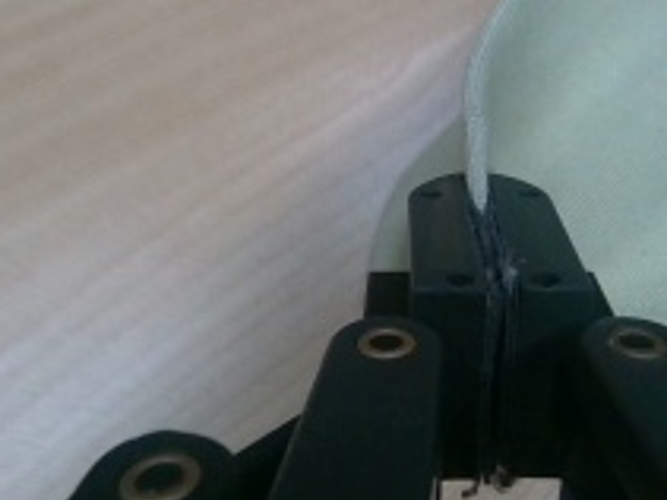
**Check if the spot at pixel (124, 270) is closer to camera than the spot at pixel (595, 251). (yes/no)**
no

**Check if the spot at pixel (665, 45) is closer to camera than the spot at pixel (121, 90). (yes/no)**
yes

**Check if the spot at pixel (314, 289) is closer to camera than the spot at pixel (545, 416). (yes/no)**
no

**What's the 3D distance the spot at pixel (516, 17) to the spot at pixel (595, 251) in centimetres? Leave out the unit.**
4.5

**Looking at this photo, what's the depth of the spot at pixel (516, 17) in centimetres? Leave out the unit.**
11.6

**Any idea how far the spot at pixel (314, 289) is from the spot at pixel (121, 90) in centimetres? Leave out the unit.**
8.4

